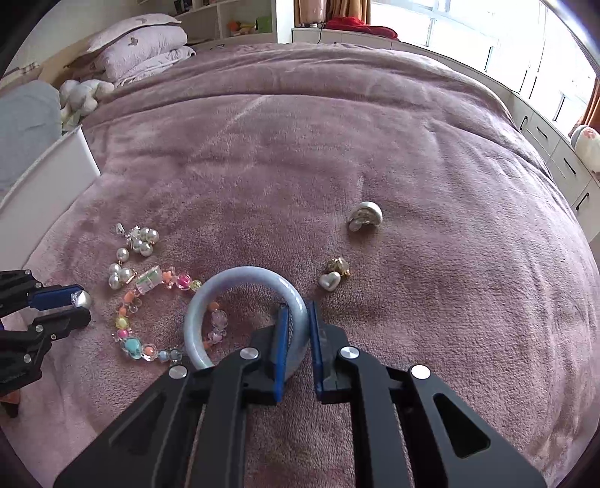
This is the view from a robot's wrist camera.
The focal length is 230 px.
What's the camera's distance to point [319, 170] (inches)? 7.8
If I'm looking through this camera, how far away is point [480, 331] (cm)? 10.6
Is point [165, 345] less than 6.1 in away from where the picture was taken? yep
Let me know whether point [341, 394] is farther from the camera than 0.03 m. yep
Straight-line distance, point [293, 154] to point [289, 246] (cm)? 10.8
